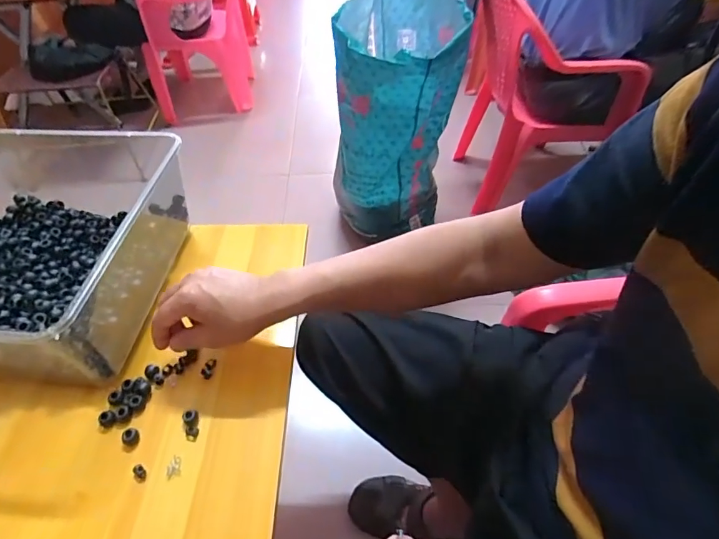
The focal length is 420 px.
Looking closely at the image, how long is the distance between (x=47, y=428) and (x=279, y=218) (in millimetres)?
1127

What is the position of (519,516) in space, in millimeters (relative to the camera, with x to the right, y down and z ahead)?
(156, 243, 439)

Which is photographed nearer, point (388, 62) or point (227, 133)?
point (388, 62)

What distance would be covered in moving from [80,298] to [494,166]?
3.735 ft

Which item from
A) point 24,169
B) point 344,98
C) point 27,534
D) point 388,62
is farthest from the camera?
point 24,169

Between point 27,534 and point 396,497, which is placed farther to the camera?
point 396,497

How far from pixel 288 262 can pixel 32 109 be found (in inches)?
67.90

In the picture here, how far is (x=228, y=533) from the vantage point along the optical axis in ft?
1.240

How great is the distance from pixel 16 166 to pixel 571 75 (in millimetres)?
1679

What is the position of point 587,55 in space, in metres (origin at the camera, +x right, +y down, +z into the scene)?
(0.509, -0.482, 0.964)

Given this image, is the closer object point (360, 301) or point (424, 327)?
point (360, 301)

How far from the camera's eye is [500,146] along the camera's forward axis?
1.195 m

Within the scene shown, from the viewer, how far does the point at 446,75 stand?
0.859 meters

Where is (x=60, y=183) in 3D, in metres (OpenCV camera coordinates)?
(-1.070, -0.307, 1.432)

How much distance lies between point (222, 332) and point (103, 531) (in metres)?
0.191

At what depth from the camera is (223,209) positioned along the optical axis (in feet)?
7.003

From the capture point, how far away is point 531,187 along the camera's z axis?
1.603 meters

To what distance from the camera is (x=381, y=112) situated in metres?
0.888

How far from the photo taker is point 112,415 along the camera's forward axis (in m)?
0.421

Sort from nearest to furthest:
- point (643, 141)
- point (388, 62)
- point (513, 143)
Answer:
point (643, 141) < point (388, 62) < point (513, 143)

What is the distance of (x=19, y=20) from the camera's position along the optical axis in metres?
1.428

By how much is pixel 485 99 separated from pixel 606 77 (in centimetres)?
39.7

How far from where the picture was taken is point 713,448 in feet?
0.893
